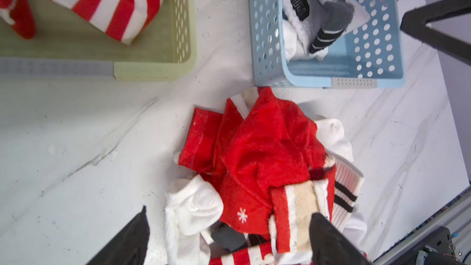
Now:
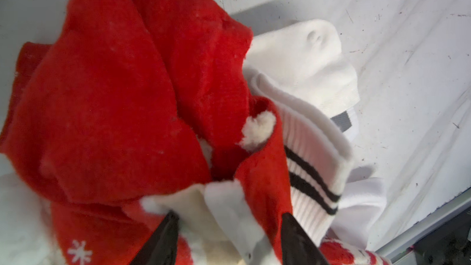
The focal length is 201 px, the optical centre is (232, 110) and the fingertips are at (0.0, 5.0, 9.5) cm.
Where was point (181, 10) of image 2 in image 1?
[293, 112]
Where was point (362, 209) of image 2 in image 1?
[354, 231]
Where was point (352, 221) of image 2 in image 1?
[349, 237]
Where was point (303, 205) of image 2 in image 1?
[335, 209]
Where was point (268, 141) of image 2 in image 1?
[333, 169]
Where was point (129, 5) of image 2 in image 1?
[279, 109]
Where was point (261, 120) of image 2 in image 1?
[331, 160]
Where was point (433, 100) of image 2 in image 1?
[386, 168]
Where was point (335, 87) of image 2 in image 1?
[343, 151]
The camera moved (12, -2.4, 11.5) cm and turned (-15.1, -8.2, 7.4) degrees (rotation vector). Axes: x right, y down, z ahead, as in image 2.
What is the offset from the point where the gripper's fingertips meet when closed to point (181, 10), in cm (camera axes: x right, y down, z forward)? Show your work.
Same point in image 1: (293, 112)
Lens distortion: small
Without the rotation = (293, 112) rotated by (15.1, 8.2, -7.4) degrees = (325, 46)
Shift in x = 325 − 181 = 144 px
Pixels from centre = 325 − 232 = 93 px
Depth = (focal length × move right − pixels from centre × move ahead) ÷ shift = (201 × 12 − 93 × 11.5) ÷ 144 = (2412 − 1069.5) ÷ 144 = 1342.5 ÷ 144 = 9.3 cm
Right of the camera ≈ -2.3 cm
Down from the camera ≈ -4.3 cm
From the fingertips = (right, down, depth) − fingertips = (-2.3, -4.3, 9.3) − (0.0, 5.0, 9.5) = (-2.3, -9.3, -0.2) cm
Would the fingertips close on that exact spot? no
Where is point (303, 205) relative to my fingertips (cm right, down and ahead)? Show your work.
Same point in image 1: (335, 209)
Lens distortion: small
Without the rotation = (335, 209) rotated by (15.1, 8.2, -7.4) degrees = (373, 140)
Shift in x = 373 − 303 = 70 px
Pixels from centre = 373 − 232 = 141 px
Depth = (focal length × move right − pixels from centre × move ahead) ÷ shift = (201 × 12 − 141 × 11.5) ÷ 70 = (2412 − 1621.5) ÷ 70 = 790.5 ÷ 70 = 11.3 cm
Right of the camera ≈ 4.1 cm
Down from the camera ≈ 5.0 cm
From the fingertips = (right, down, depth) − fingertips = (4.1, 5.0, 11.3) − (0.0, 5.0, 9.5) = (4.1, 0.0, 1.8) cm
Would the fingertips close on that exact spot? no
